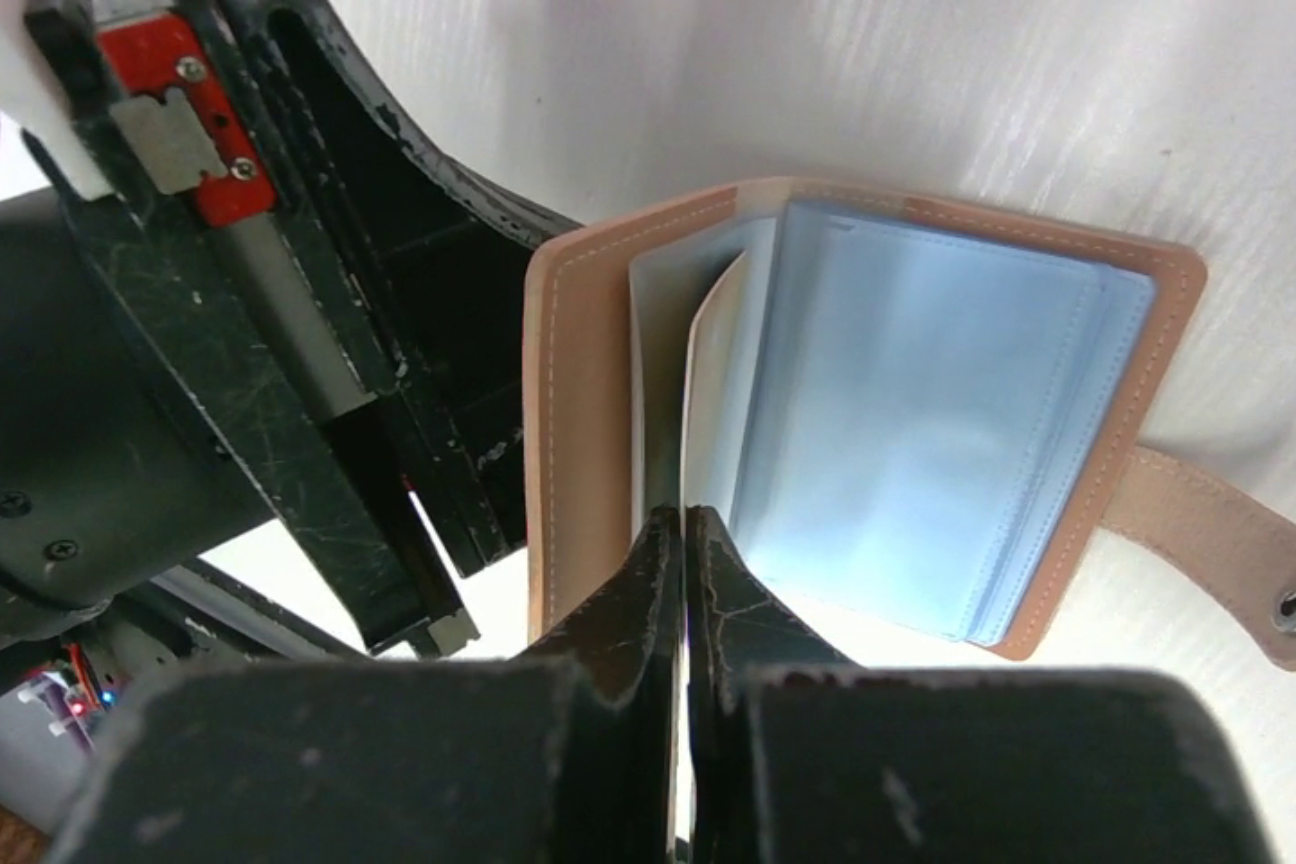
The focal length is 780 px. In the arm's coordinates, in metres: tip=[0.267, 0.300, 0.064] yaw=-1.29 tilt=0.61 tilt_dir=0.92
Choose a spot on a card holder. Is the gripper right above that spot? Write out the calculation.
Card holder: at (1084, 341)
Going straight down, the gripper lands at: (769, 419)
Error right in the image ≈ 0.068 m
Error up in the image ≈ 0.029 m
Image right, in the arm's axes = (cos(yaw), sin(yaw)) = (cos(-1.29), sin(-1.29)) = (0.277, -0.961)
Image up, in the arm's axes = (-sin(yaw), cos(yaw)) = (0.961, 0.277)
Move = error right × image right + error up × image up = 0.068 × (0.277, -0.961) + 0.029 × (0.961, 0.277) = (0.047, -0.057) m
Goal = tip + move = (0.267, 0.300) + (0.047, -0.057) = (0.314, 0.243) m
Length of the move = √(0.047² + (-0.057)²) = 0.074 m
Lined up (within 0.02 m)? 0.074 ≥ 0.02, so no
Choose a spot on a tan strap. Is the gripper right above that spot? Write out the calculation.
Tan strap: at (1280, 580)
Going straight down, the gripper lands at: (769, 419)
Error right in the image ≈ 0.115 m
Error up in the image ≈ -0.019 m
Image right, in the arm's axes = (cos(yaw), sin(yaw)) = (cos(-1.29), sin(-1.29)) = (0.277, -0.961)
Image up, in the arm's axes = (-sin(yaw), cos(yaw)) = (0.961, 0.277)
Move = error right × image right + error up × image up = 0.115 × (0.277, -0.961) + (-0.019) × (0.961, 0.277) = (0.014, -0.116) m
Goal = tip + move = (0.267, 0.300) + (0.014, -0.116) = (0.281, 0.184) m
Length of the move = √(0.014² + (-0.116)²) = 0.117 m
Lined up (within 0.02 m)? 0.117 ≥ 0.02, so no
